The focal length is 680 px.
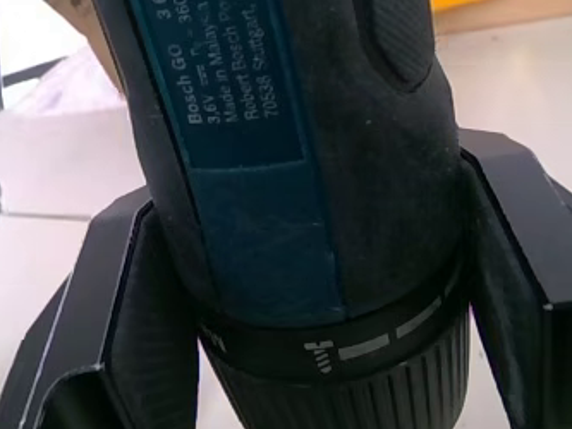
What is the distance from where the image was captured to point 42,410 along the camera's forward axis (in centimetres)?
6.0

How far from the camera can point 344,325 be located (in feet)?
0.24

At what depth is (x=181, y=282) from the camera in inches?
3.20

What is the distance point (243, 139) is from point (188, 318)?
3.0 cm

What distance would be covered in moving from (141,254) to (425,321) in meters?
0.03

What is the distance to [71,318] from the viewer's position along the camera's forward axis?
67 millimetres

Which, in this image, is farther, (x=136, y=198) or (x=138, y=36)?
(x=136, y=198)

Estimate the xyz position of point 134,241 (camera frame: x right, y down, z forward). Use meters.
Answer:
(-0.017, 0.003, 0.077)

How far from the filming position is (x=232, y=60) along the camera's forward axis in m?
0.06

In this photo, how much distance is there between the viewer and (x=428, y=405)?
0.09 metres

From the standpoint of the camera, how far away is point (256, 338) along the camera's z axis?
77mm

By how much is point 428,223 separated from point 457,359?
0.02m

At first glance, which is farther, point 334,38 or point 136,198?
point 136,198

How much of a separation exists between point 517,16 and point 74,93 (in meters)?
0.40

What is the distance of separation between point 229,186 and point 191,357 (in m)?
0.03

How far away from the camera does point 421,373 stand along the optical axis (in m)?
0.08

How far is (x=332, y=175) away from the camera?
0.213 feet

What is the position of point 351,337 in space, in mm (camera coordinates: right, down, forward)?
(7, 13, 76)

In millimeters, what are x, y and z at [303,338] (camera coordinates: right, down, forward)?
(2, 13, 76)
